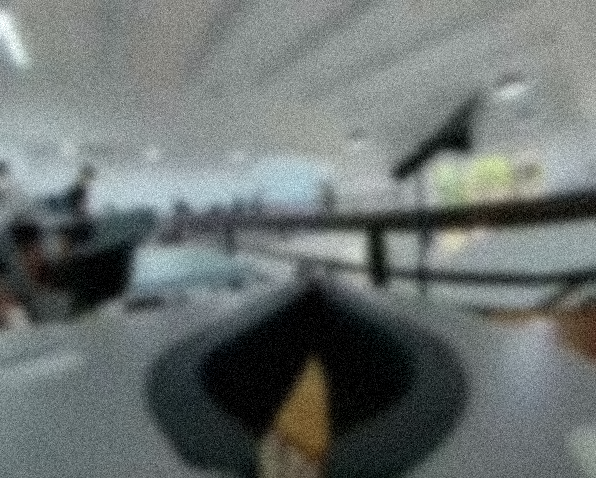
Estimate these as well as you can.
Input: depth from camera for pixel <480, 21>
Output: approx. 2.43 m
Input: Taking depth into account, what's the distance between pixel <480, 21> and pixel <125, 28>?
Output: approx. 5.20 m
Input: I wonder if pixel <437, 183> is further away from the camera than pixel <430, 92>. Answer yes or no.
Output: yes
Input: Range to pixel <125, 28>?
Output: approx. 2.42 m
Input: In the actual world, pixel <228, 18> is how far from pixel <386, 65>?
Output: approx. 2.84 m
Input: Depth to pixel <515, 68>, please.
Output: approx. 3.39 m
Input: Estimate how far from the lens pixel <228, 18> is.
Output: approx. 2.69 m
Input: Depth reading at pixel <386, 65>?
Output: approx. 3.77 m
